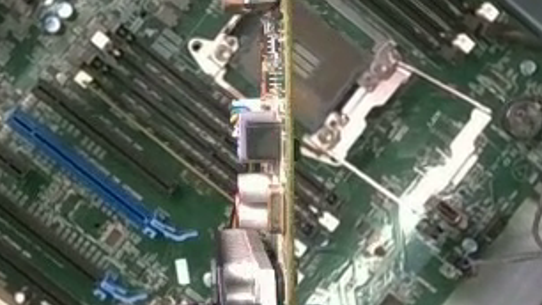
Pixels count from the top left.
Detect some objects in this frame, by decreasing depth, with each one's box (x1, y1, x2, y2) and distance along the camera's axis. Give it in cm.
- black RAM module slot: [115, 25, 230, 121]; 36.7 cm
- black RAM module slot: [34, 82, 175, 197]; 35.9 cm
- blue PCIe slot: [7, 110, 198, 241]; 35.6 cm

